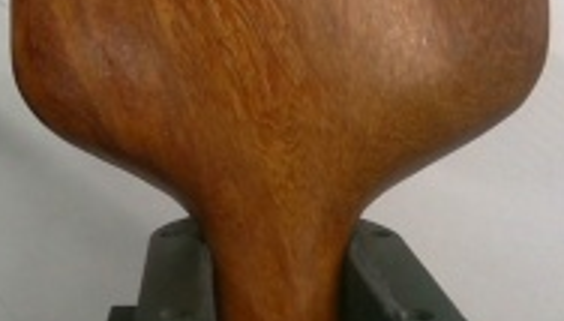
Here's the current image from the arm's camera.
Is point 436,196 less than 320 mm from the camera? Yes or no? Yes
am i right that point 319,73 is further from camera than point 550,289
Yes or no? No
Which is closer: point 505,310, point 421,31? Reply in plain English. It's point 421,31.
Point 508,211 or point 472,106, farther from camera? Reply in plain English. Farther: point 508,211
I want to know how far point 436,196 is from point 421,31. Reply in plain English. It's about 176 mm.
How far is point 508,211 from point 550,289? Reply in plain English. Looks like 34 mm.
